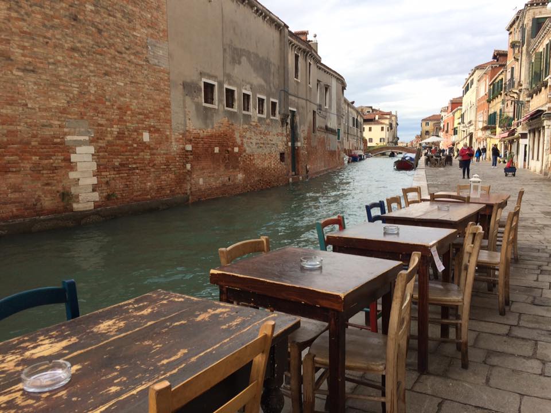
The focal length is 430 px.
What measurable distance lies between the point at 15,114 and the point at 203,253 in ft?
15.5

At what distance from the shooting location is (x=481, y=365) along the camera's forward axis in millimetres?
2836

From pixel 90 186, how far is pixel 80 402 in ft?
30.4

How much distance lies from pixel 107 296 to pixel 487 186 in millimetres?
5540

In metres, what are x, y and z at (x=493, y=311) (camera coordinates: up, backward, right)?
(-0.91, -3.75, 1.88)

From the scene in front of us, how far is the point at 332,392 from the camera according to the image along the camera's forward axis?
212 centimetres

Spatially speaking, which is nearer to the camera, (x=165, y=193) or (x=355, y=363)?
(x=355, y=363)

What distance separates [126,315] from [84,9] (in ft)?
31.6

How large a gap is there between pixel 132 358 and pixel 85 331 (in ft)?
1.20

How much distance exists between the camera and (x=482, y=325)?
11.4 feet

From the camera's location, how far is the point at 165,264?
625cm

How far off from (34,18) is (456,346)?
9243 mm

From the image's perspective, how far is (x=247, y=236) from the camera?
8.00 meters

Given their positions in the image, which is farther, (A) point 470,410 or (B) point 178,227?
(B) point 178,227

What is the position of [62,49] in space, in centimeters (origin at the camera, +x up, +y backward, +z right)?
(327, -902, -442)

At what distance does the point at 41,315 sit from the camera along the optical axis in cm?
443

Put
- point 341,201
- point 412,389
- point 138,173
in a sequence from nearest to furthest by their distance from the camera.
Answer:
point 412,389, point 138,173, point 341,201

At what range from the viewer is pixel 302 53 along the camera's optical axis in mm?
22891

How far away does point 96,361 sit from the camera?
4.80 feet

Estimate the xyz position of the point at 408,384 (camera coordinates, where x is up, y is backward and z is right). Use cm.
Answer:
(-108, -264, 81)

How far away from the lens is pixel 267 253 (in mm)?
2840

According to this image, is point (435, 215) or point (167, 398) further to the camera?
point (435, 215)

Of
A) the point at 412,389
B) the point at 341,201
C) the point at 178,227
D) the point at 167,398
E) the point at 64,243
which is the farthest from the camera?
the point at 341,201
